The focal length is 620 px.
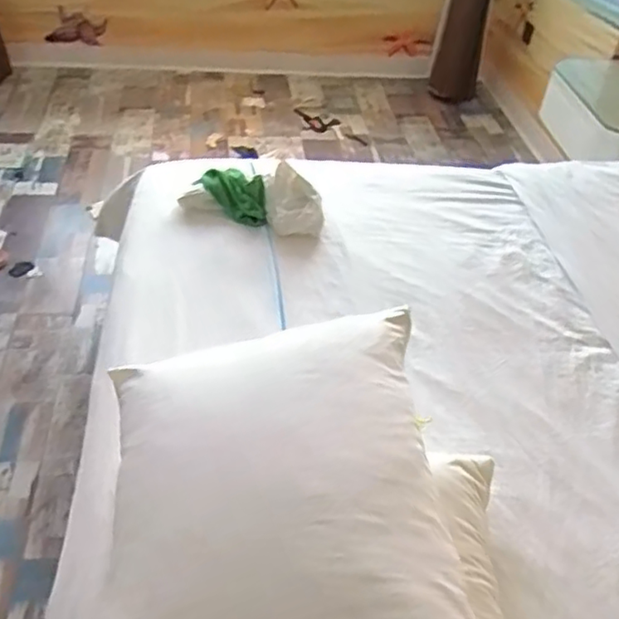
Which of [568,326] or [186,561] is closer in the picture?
[186,561]

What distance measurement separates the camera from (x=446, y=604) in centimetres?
52.4

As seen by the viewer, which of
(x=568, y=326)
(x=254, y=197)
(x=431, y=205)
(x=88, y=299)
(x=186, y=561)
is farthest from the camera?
(x=88, y=299)

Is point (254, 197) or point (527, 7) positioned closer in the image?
point (254, 197)

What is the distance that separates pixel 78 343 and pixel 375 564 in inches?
54.46

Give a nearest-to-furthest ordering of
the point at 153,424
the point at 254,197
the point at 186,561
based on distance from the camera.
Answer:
the point at 186,561 < the point at 153,424 < the point at 254,197

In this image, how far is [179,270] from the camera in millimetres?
1273

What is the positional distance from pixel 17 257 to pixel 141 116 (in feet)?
3.09

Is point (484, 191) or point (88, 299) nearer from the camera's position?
point (484, 191)

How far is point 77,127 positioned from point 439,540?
2331mm

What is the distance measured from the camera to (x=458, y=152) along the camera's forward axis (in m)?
2.60

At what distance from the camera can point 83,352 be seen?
169.5cm

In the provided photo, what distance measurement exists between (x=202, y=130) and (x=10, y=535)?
5.972ft

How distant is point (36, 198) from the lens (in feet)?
6.96

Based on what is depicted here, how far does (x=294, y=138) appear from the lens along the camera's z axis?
8.515ft

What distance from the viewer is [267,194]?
1369 millimetres

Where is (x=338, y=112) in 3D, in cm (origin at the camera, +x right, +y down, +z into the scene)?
(12.4, -85.3, 273.9)

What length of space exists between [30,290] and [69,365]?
347 millimetres

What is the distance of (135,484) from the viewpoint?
643 millimetres

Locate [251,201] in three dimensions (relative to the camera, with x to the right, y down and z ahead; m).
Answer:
(-0.129, -0.237, 1.375)

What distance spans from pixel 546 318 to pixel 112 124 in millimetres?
1988

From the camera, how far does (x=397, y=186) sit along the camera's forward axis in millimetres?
1587

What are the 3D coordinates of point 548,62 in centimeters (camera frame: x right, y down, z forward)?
(93.6, -96.6, 249.7)
